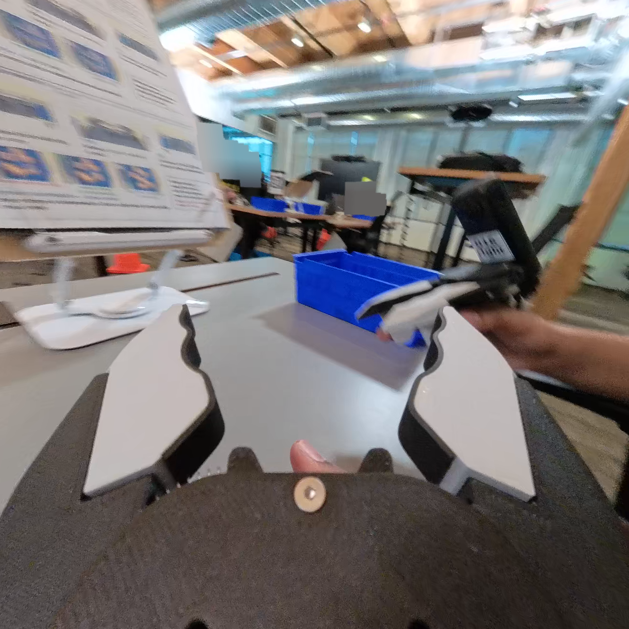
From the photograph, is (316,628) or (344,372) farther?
(344,372)

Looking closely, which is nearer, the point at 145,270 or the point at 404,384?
the point at 404,384

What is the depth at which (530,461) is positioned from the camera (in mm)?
59

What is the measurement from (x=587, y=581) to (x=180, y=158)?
528 mm

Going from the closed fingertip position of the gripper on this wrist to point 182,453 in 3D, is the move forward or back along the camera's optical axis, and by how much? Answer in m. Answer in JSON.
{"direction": "back", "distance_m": 0.082}

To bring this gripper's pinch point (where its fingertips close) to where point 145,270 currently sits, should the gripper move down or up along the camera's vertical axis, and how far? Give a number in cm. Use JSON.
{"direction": "up", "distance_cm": 45.5}

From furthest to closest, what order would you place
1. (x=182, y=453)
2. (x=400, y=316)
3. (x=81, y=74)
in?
1. (x=81, y=74)
2. (x=400, y=316)
3. (x=182, y=453)

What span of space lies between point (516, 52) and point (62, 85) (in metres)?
4.993

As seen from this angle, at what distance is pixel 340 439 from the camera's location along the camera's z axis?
10.36 inches

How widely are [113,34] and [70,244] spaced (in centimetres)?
32.3

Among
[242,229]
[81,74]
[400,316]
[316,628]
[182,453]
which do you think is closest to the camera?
[316,628]

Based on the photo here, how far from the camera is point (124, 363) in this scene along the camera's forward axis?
8.4 centimetres

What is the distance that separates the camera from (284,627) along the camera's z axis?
0.036 metres

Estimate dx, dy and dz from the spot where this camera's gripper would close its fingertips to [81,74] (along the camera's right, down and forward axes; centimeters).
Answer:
(-28.2, -28.3, 17.7)

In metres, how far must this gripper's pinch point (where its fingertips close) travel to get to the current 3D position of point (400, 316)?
0.105

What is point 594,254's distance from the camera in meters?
4.542

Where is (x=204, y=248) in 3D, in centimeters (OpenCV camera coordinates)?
(-113.7, -68.3, 273.0)

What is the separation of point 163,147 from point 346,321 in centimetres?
41.2

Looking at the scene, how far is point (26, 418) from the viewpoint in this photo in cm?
23.8

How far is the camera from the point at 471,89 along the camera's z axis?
13.326ft

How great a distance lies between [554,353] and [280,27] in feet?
19.524

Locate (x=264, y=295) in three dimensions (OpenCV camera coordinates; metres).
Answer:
(-0.114, -0.042, 0.604)

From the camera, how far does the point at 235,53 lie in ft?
15.106

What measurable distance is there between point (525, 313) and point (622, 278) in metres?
6.444

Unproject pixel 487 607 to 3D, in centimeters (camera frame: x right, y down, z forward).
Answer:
(2.5, 4.2, 3.8)

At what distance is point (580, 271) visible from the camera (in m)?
2.175

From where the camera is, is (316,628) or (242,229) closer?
(316,628)
